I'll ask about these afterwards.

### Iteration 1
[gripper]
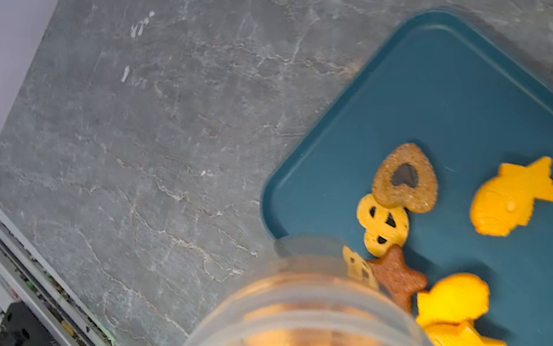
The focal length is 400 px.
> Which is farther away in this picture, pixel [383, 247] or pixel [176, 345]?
Pixel [176, 345]
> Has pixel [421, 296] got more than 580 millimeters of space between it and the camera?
No
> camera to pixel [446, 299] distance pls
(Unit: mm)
Approx. 264 millimeters

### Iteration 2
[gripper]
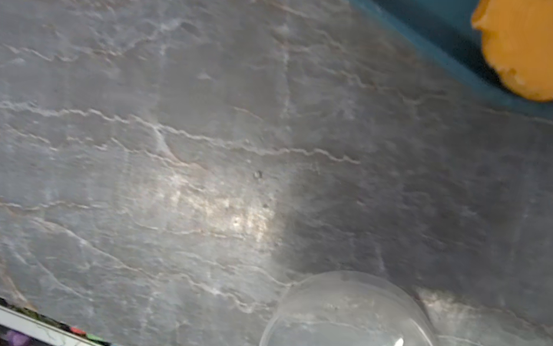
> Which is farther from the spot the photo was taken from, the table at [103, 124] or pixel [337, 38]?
The table at [103, 124]

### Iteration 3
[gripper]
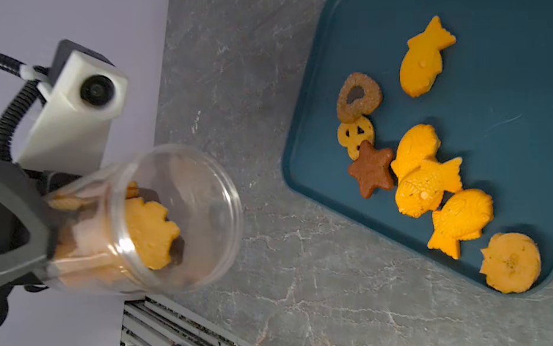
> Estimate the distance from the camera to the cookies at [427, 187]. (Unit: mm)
Approx. 325 millimeters
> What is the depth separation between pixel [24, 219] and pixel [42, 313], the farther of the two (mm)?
Approx. 518 millimeters
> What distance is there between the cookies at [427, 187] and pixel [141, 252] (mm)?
Approx. 243 millimeters

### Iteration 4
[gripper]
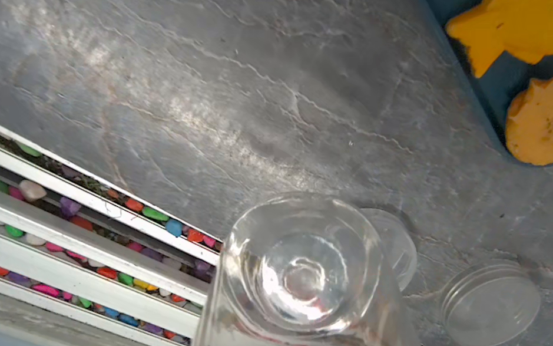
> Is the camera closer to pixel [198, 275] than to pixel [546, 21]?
No
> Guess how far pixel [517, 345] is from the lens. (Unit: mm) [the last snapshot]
Approx. 289 millimeters
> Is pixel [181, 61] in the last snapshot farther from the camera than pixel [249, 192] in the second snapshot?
Yes
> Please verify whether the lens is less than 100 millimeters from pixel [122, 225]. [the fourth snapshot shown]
No
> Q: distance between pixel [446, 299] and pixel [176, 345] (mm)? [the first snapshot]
Approx. 262 millimeters
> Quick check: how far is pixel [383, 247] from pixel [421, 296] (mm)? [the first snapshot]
Approx. 45 millimeters
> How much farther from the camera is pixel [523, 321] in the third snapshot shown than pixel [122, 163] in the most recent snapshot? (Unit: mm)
64 millimeters
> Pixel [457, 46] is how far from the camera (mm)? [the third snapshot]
Approx. 349 millimeters
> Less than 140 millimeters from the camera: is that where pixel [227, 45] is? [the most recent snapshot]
No
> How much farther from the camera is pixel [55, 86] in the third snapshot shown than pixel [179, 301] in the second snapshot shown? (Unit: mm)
94 millimeters
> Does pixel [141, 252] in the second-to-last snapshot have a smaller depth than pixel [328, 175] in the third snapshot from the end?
No
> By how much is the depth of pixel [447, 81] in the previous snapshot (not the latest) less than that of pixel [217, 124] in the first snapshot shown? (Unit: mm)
61 millimeters
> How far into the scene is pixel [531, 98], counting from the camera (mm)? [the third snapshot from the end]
Approx. 97 millimeters
